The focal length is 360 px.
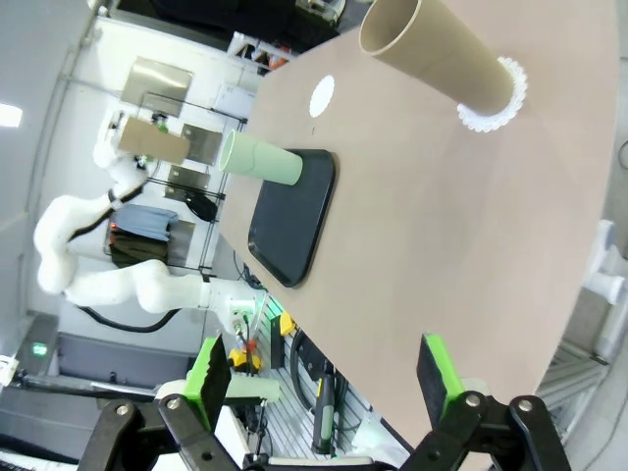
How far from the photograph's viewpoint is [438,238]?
1.263 feet

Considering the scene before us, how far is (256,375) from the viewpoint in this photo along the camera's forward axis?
3.503 ft

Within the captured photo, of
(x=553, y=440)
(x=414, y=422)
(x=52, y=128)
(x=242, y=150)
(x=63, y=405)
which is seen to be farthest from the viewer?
(x=52, y=128)

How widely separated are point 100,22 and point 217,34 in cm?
154.4

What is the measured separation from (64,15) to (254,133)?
3.19m

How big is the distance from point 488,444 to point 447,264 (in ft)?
0.97

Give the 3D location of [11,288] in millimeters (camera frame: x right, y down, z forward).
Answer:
(-3376, 476, 2867)

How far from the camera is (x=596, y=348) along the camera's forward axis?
870 millimetres

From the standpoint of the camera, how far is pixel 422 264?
400 mm

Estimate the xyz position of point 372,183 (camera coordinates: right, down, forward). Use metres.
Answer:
(0.083, -0.092, 0.511)

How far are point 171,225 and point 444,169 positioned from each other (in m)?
4.36

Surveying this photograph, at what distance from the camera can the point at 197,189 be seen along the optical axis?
4213 millimetres

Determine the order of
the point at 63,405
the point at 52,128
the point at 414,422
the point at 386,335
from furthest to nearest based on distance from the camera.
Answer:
the point at 52,128
the point at 63,405
the point at 386,335
the point at 414,422

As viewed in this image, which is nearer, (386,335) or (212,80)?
(386,335)

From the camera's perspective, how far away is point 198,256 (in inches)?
178.47

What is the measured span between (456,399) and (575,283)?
223 mm

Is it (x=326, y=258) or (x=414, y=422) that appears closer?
(x=414, y=422)

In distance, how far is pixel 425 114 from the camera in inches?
17.18

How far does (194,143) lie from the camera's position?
412.7cm

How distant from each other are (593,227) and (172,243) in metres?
4.60

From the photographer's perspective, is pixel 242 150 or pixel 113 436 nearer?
pixel 113 436

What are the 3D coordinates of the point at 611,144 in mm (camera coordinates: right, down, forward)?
(253, -87, 219)

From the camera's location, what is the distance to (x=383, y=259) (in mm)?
459
